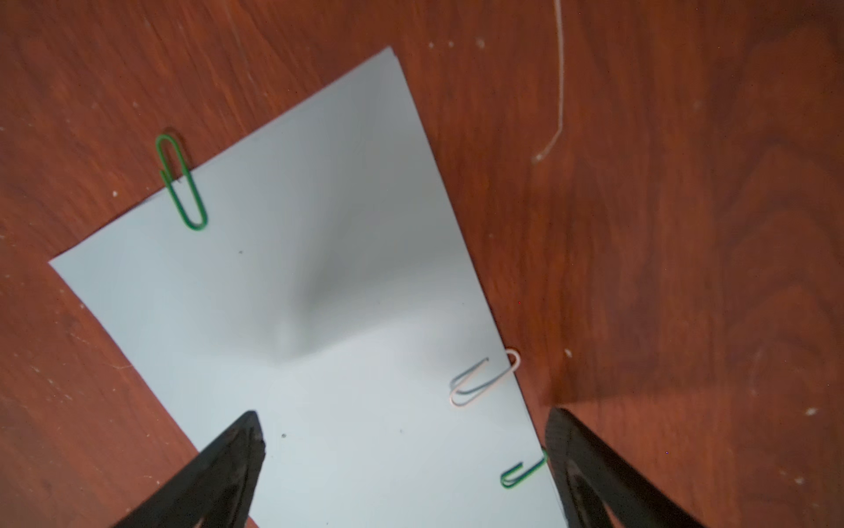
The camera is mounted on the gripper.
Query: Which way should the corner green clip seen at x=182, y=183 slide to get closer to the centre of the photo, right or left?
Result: right
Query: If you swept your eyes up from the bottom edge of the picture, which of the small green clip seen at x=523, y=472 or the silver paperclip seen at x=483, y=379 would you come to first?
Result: the small green clip
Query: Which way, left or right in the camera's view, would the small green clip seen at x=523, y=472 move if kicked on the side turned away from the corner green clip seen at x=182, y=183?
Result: left
